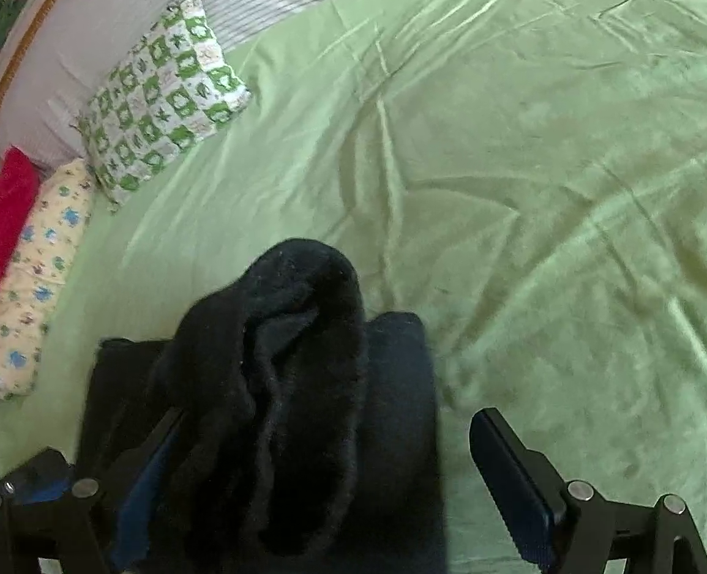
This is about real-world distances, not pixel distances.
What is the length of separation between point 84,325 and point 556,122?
56.8 centimetres

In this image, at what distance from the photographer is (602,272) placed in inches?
4.99

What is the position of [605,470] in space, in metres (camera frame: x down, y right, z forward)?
(0.058, 0.084, 0.092)

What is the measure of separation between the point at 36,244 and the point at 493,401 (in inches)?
30.28

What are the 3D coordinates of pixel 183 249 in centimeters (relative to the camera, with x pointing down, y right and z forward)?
(-4.0, -17.4, 35.9)

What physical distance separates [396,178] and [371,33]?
27.8cm

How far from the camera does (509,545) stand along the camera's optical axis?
9.8 cm

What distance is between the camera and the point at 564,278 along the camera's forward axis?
13.6 cm

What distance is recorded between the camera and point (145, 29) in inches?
16.39

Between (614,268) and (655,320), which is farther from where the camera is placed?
(614,268)

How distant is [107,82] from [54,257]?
1.109ft

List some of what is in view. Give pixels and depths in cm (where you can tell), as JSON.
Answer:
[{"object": "pants", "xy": [288, 345]}, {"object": "yellow printed pillow", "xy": [35, 284], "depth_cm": 50.7}]

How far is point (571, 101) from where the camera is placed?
7.10 inches

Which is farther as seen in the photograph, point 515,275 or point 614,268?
point 515,275

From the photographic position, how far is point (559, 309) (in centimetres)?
13.1

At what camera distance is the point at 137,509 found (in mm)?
64

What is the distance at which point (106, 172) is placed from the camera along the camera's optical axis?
1.718ft

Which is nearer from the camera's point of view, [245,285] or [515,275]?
[245,285]
